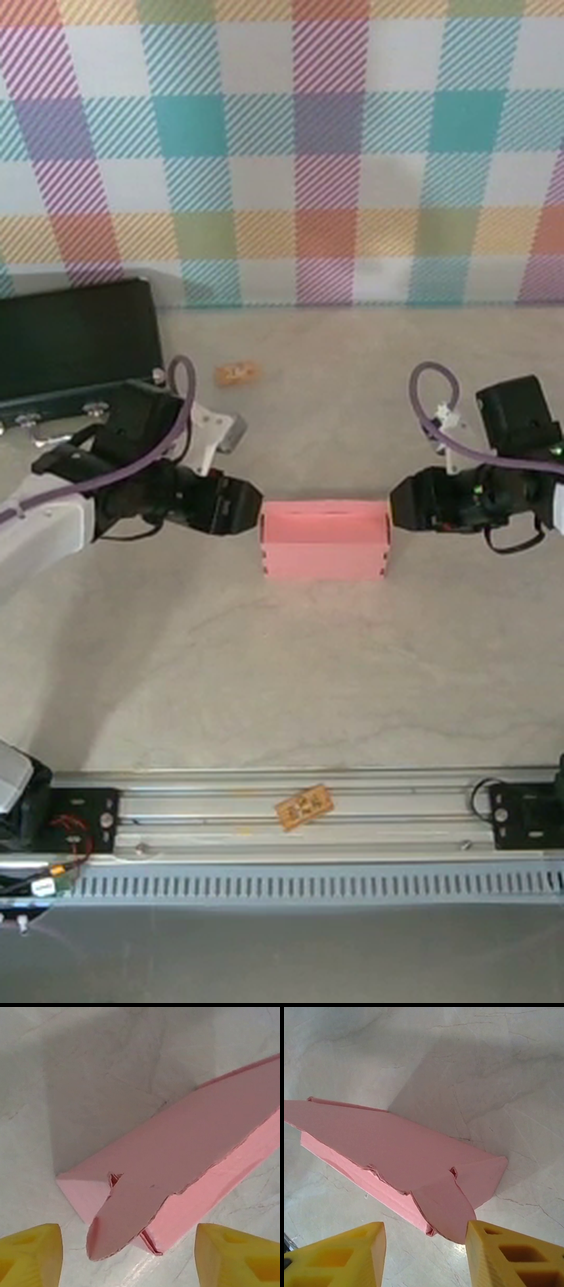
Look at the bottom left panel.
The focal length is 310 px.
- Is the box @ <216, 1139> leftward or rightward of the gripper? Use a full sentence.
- The box @ <216, 1139> is positioned to the gripper's right.
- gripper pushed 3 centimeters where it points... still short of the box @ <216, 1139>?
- yes
